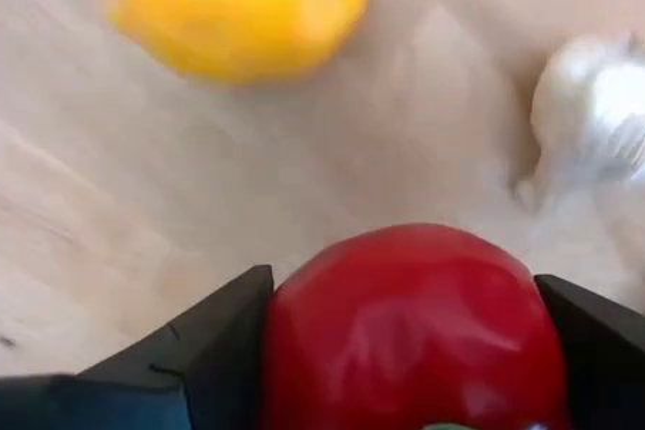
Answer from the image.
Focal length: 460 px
Prompt: Asked which side of the glossy red fruit at (412, 339) the yellow lemon is on, which answer would be the truth, left or right?
Response: left

Prompt: If the photo were flipped vertically, which side would the garlic bulb be on, left or right?
Response: right

Prompt: If this photo were mirrored left-to-right, would the glossy red fruit at (412, 339) appear on the left or right of the yellow lemon?
Response: left

Prompt: After applying np.flipud to the image, which would appear lower, the garlic bulb or the glossy red fruit at (412, 339)?
Response: the garlic bulb

